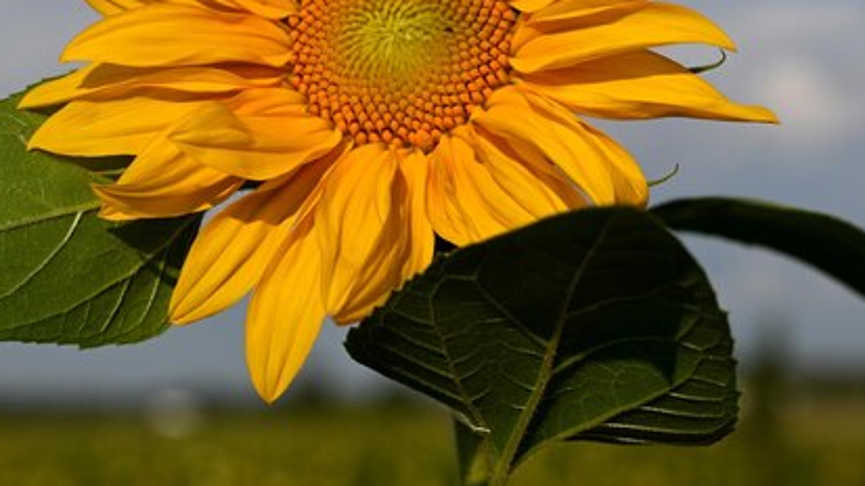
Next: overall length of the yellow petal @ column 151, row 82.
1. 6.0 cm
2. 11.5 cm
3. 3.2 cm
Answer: 1.
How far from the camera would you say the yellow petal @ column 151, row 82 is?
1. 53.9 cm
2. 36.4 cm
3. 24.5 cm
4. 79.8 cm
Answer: 1.
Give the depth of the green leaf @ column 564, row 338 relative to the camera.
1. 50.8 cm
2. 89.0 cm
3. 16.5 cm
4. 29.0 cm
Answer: 1.
